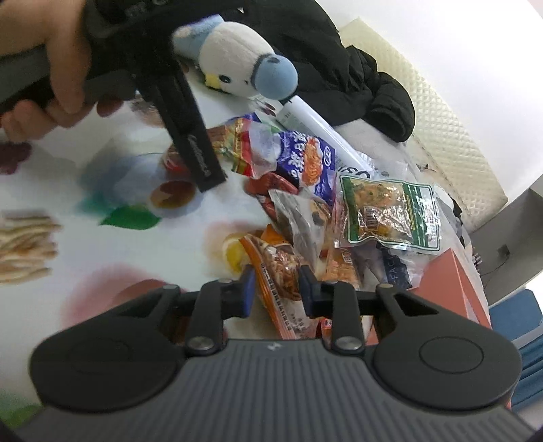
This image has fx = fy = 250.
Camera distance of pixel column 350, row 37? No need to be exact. 60 inches
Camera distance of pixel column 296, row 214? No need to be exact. 8 inches
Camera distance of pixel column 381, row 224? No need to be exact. 11 inches
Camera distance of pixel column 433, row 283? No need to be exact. 10 inches
